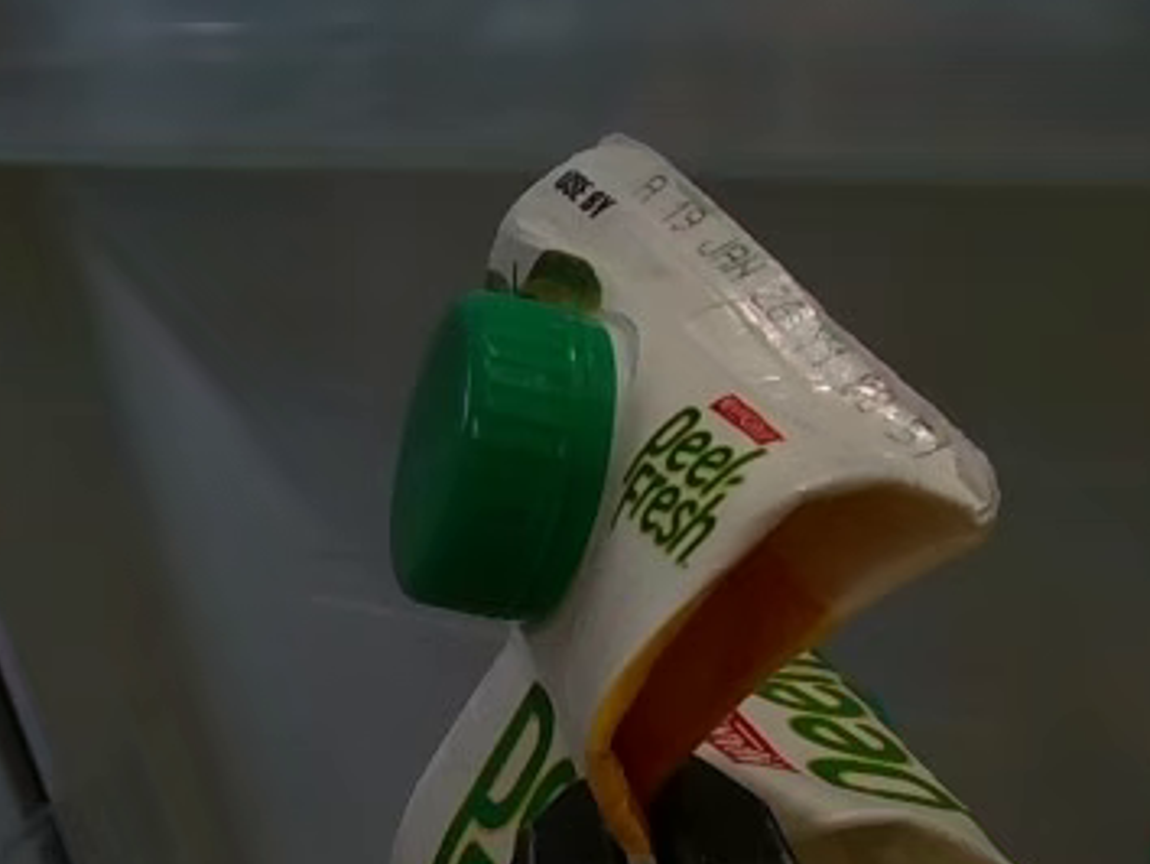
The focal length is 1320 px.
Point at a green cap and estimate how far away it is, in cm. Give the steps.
Pixel: (498, 459)
Opposite edges: (472, 615), (535, 300)
Span in pixels = sqrt((535 - 472)^2 + (615 - 300)^2) = 321 px
Real span ≈ 2.5 cm
Distance = focal length * real span / span in pixels = 1320 * 2.5 / 321 = 10.3 cm
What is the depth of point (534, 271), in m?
0.12
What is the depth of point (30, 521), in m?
0.41
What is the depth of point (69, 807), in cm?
44.5
